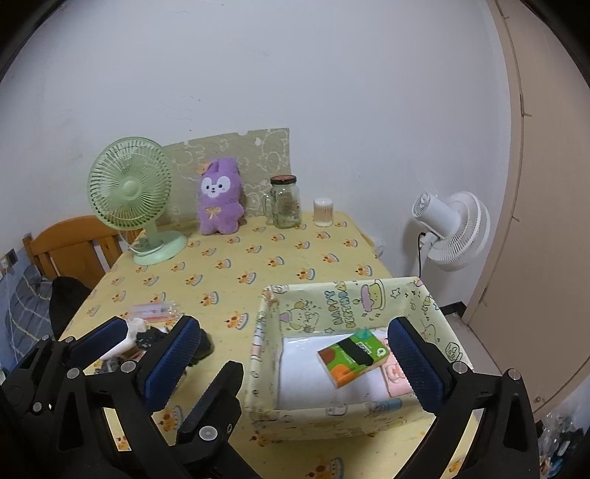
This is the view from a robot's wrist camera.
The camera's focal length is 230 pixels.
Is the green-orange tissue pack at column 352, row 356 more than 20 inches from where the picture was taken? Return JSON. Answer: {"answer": false}
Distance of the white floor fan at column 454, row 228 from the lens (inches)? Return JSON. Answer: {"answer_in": 23.6}
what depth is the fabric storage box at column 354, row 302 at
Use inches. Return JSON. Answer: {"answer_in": 10.5}
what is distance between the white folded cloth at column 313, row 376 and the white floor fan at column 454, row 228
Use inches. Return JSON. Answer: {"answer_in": 25.6}
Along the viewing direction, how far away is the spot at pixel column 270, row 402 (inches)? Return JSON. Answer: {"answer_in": 7.2}
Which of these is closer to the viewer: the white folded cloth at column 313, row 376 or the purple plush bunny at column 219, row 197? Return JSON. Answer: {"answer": "white folded cloth"}
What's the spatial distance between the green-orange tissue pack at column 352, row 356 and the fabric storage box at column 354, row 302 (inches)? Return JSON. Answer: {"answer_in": 2.6}
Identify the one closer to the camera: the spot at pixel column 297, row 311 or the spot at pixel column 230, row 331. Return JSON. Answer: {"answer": "spot at pixel column 297, row 311"}
